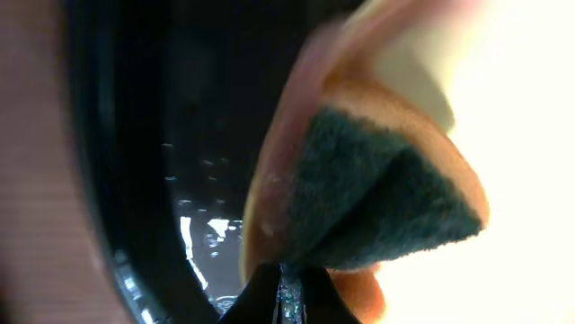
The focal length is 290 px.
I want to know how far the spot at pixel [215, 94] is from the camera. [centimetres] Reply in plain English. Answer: Relative to the camera, the spot at pixel [215, 94] sits at a depth of 7.8cm.
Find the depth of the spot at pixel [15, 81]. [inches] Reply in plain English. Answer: In camera coordinates, the spot at pixel [15, 81] has a depth of 2.8in.
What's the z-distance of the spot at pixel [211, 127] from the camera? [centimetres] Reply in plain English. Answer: From the lens, the spot at pixel [211, 127] is about 8.2cm away.
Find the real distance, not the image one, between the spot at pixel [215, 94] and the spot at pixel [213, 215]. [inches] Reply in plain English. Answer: The distance from the spot at pixel [215, 94] to the spot at pixel [213, 215] is 1.5in.
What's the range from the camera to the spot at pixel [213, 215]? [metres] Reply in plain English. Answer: The distance from the camera to the spot at pixel [213, 215] is 0.094m.
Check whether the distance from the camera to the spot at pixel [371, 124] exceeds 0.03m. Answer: Yes
